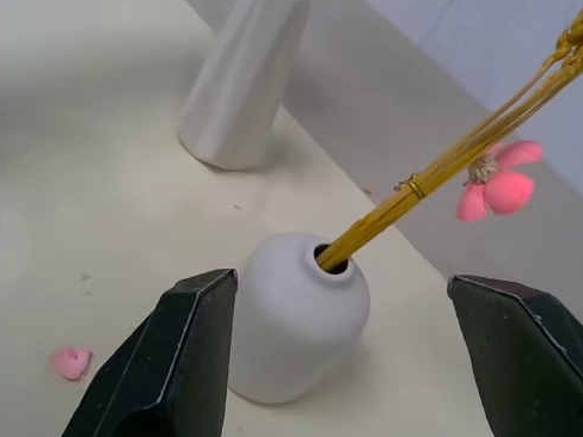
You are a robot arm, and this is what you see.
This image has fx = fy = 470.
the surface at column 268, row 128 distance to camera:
37.7 cm
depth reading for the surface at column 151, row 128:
38.8 cm
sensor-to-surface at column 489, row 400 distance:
8.5 cm
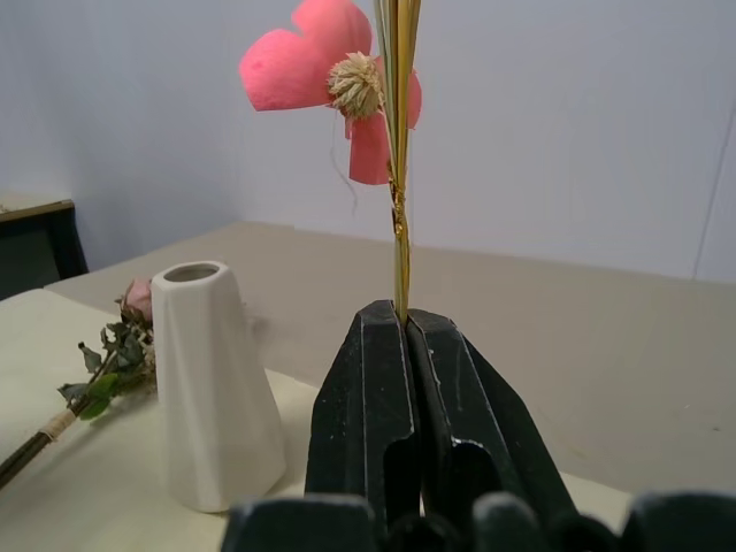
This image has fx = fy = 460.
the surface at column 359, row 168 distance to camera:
12.0 cm
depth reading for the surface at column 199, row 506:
27.0 cm
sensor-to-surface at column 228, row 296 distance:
25.3 cm
